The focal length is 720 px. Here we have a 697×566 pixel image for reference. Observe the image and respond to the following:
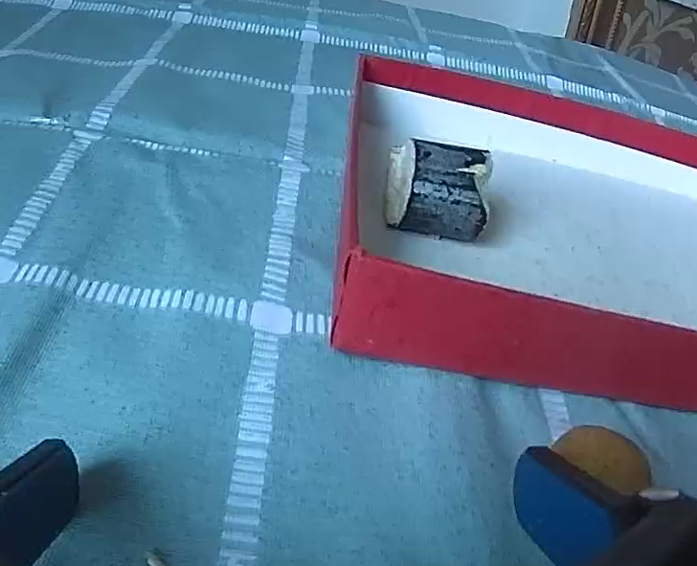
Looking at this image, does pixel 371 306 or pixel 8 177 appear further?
pixel 8 177

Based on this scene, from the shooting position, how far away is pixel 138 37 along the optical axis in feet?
1.37

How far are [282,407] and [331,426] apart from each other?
1.4 cm

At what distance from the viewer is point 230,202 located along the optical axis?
0.893 feet

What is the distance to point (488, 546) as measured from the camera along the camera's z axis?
16.2cm

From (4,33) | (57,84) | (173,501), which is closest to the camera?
(173,501)

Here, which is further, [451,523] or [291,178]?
[291,178]

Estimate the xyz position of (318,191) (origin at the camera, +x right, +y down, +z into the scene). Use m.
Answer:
(-0.012, -0.038, 0.292)

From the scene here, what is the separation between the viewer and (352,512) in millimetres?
164

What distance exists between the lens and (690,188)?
366 millimetres

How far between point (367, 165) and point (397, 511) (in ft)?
0.58

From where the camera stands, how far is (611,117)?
355 millimetres

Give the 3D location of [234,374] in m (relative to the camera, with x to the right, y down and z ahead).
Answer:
(-0.032, 0.026, 0.196)

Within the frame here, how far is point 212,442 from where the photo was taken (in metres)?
0.17

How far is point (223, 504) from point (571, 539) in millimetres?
81

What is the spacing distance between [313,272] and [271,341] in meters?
0.04

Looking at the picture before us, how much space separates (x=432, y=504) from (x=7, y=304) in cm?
13.5

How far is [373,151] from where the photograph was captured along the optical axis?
32.4 cm

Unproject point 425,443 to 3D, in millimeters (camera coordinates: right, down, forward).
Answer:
(21, 43, 188)

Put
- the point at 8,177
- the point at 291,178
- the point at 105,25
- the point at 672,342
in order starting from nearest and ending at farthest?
the point at 672,342 → the point at 8,177 → the point at 291,178 → the point at 105,25

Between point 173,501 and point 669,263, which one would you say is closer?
point 173,501

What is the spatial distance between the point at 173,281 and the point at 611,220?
0.20 metres

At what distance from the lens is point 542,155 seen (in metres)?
0.36
